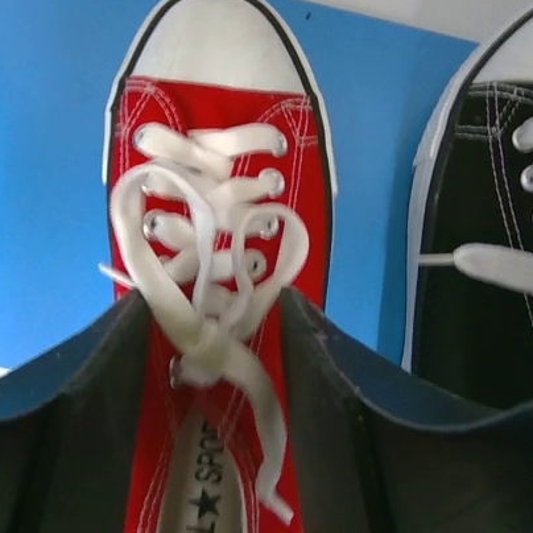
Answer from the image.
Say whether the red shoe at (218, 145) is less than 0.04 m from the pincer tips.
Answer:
No
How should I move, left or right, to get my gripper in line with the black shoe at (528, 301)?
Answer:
right
